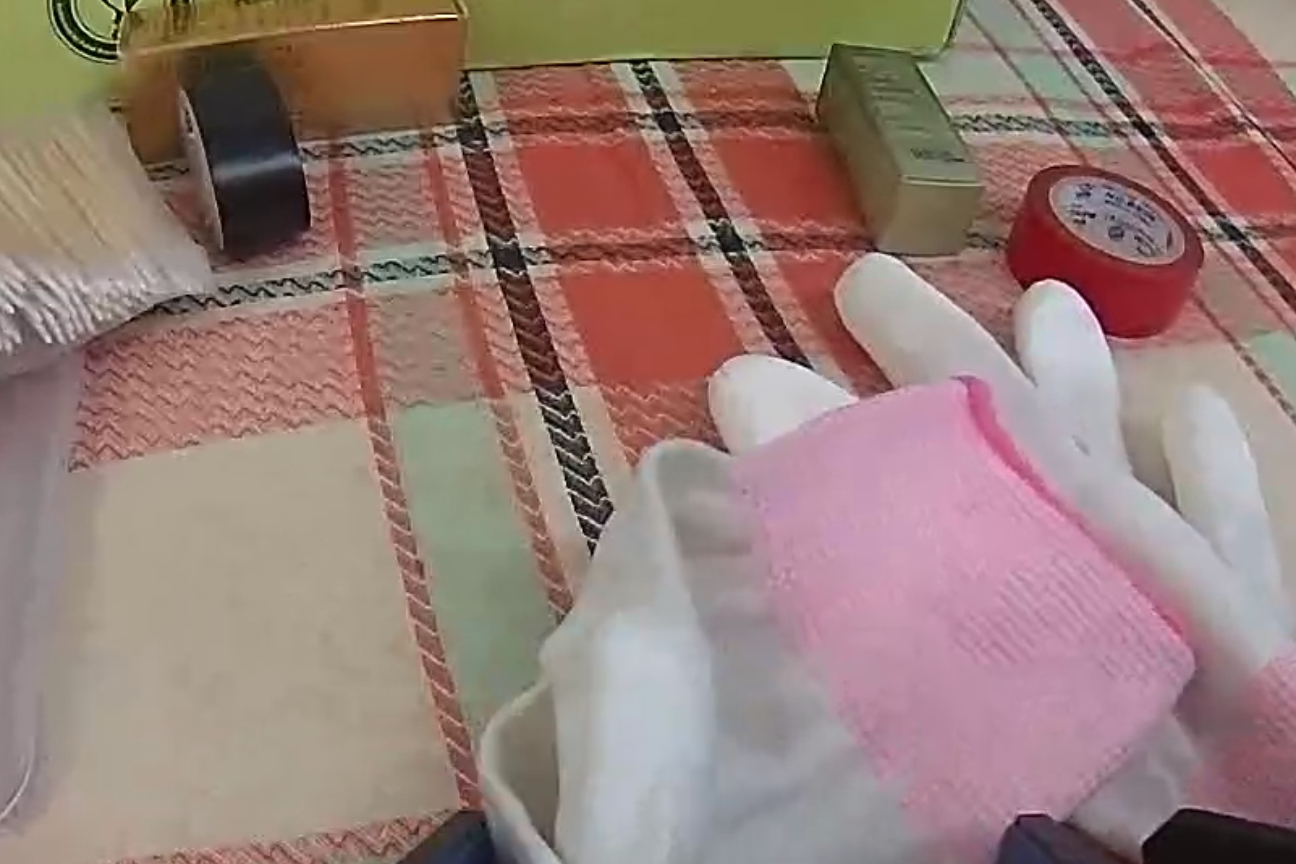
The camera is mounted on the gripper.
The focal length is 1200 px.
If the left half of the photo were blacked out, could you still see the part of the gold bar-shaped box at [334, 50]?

no

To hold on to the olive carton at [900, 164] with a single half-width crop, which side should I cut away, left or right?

left

